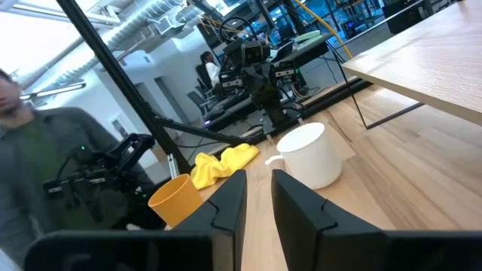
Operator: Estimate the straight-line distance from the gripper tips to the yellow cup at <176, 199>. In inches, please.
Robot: 13.0
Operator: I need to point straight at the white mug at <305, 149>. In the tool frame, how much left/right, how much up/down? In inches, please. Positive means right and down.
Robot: (3.6, 3.8)
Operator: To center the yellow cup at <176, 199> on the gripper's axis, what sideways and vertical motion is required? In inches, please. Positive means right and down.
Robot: (-4.6, 7.3)
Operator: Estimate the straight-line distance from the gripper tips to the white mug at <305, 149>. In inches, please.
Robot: 11.3
